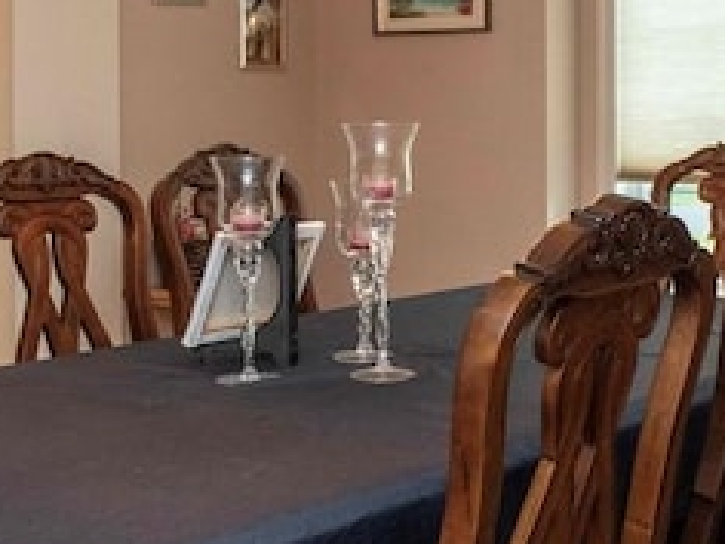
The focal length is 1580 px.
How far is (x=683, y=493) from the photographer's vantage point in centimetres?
224

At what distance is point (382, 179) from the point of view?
2597 millimetres

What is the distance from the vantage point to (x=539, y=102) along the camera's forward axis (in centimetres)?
522

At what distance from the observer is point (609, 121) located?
5.28 metres

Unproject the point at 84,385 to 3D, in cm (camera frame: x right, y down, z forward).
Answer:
(-44, 18, 250)

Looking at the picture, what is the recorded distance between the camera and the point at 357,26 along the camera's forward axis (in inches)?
221

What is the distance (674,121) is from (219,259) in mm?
2917

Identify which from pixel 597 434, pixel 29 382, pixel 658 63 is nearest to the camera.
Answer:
pixel 597 434

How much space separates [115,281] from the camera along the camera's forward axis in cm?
494

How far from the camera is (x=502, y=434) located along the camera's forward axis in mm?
1413

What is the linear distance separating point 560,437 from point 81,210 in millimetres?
1891

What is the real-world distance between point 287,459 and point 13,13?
3.29 m

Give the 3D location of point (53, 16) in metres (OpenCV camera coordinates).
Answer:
(-0.93, -0.77, 4.79)

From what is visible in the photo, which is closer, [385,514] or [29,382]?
[385,514]

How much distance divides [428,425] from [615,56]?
10.9 ft

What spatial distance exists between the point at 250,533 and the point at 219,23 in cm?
386

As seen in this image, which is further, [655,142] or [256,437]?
[655,142]

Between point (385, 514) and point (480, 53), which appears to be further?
point (480, 53)

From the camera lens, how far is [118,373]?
261cm

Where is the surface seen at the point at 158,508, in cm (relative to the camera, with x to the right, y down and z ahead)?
(-22, 25, 172)

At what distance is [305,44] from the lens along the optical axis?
568 centimetres

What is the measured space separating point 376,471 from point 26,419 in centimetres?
61

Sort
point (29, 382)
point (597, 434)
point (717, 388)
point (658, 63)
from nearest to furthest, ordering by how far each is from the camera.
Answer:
point (597, 434) < point (717, 388) < point (29, 382) < point (658, 63)
